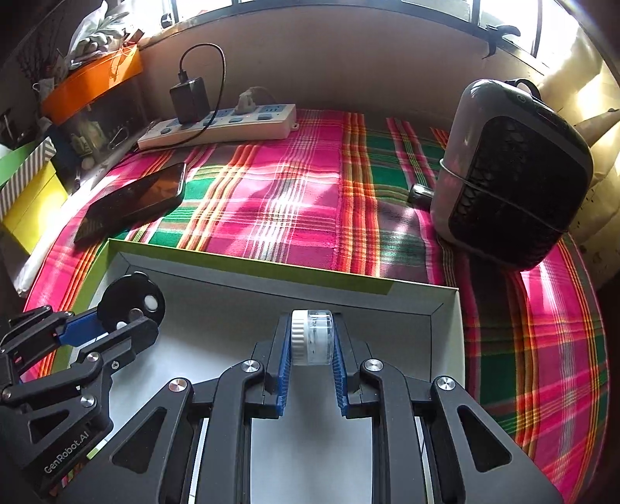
Does the surface at (329, 303) appear closer to the camera than the surface at (169, 108) in this picture?
Yes
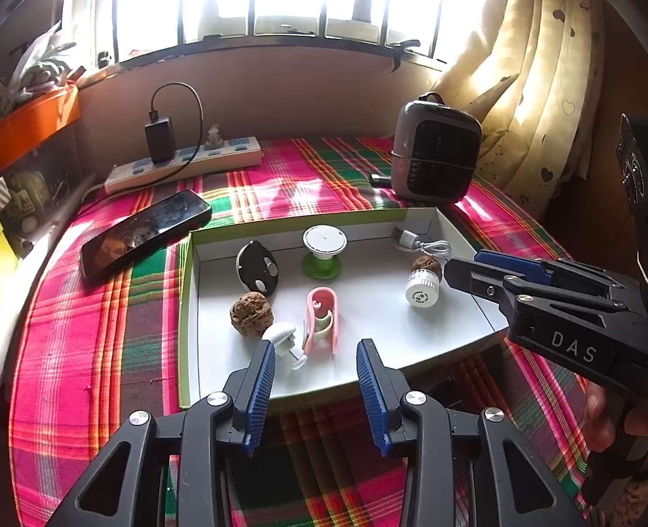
Does the surface at (408, 415) appear closer to the camera than the surface at (125, 127) in this picture?
Yes
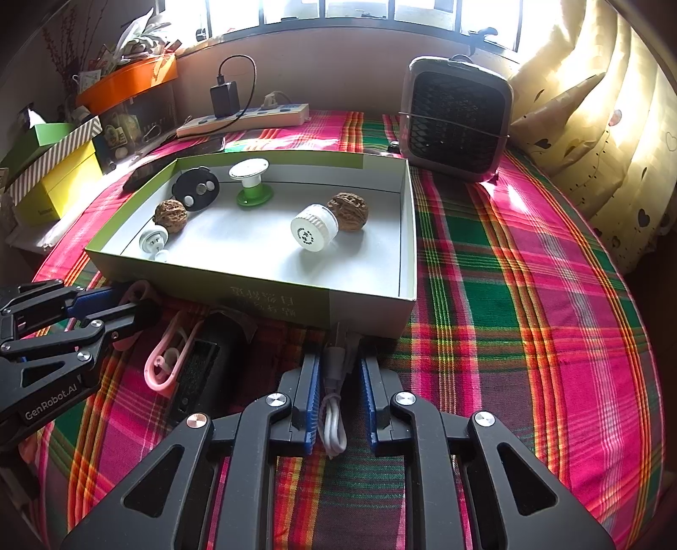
Does the surface at (344, 359) appear closer to the camera than the surface at (374, 262) in this picture?
Yes
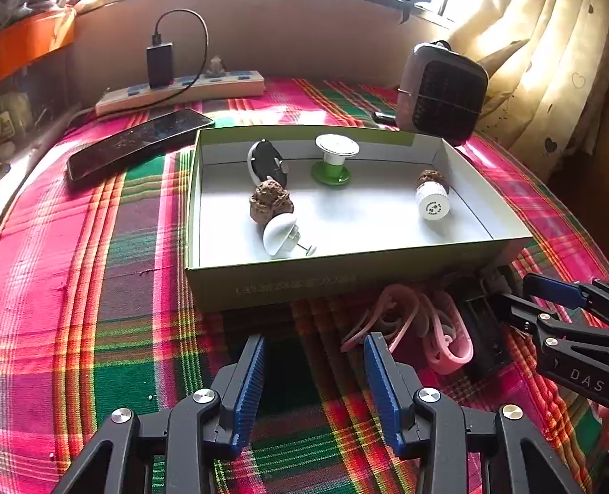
Does the surface at (270, 481) appear closer to the camera than the surface at (323, 82) in this picture?
Yes
